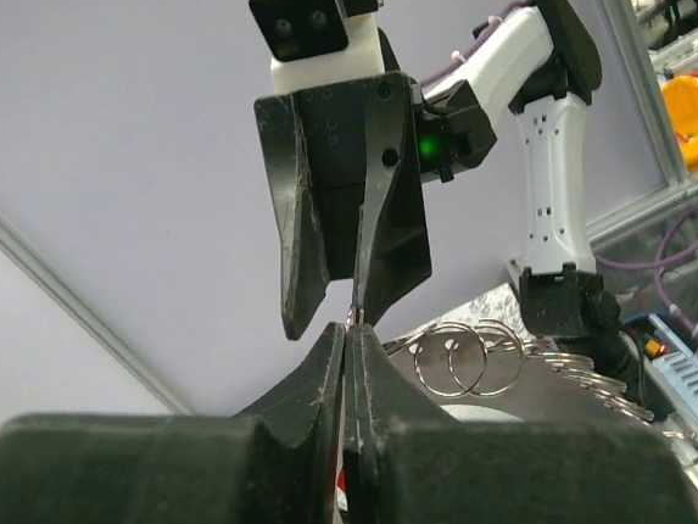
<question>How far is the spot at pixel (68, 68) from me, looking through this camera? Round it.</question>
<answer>74 centimetres</answer>
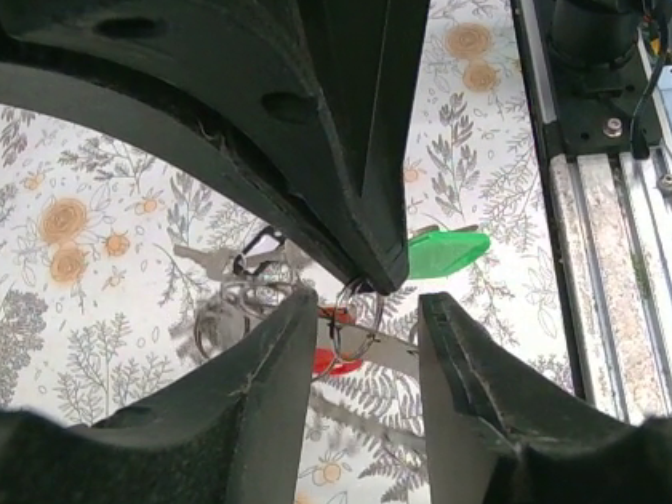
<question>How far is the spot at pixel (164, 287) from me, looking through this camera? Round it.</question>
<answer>46 centimetres</answer>
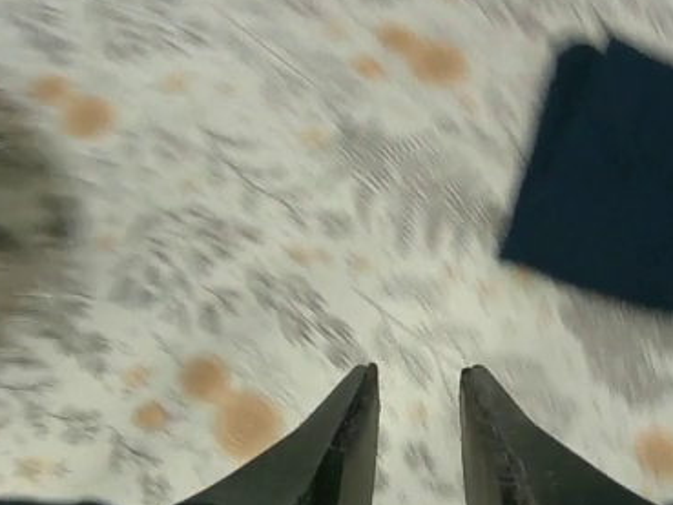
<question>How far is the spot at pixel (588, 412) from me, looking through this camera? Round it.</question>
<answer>42 centimetres</answer>
